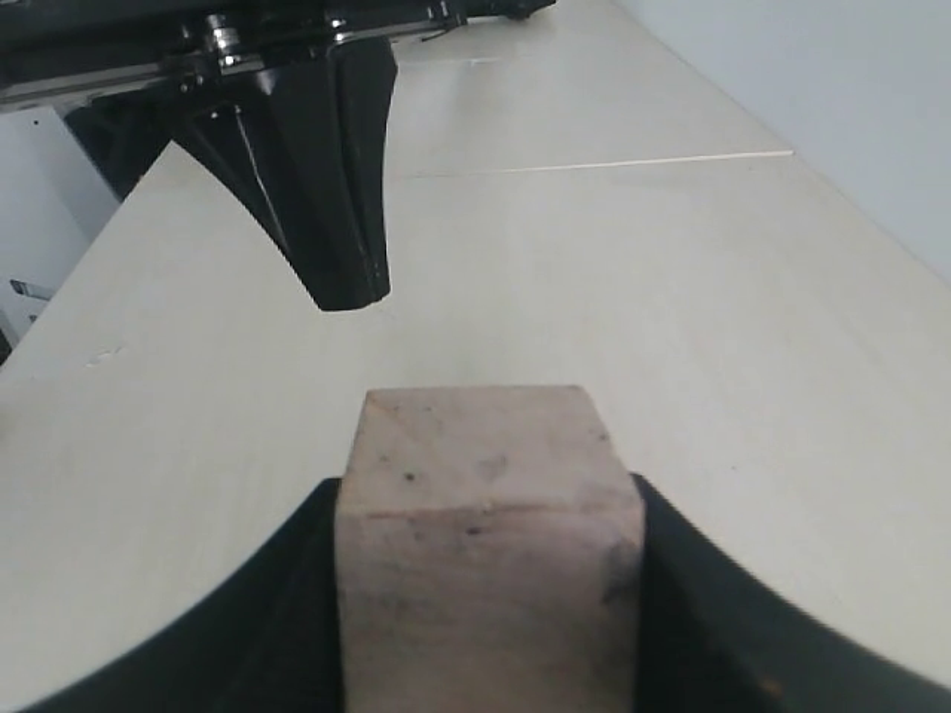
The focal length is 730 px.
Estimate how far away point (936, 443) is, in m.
0.423
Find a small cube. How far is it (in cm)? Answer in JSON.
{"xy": [489, 557], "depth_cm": 8.7}
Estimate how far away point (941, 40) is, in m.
0.544
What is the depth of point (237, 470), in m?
0.429
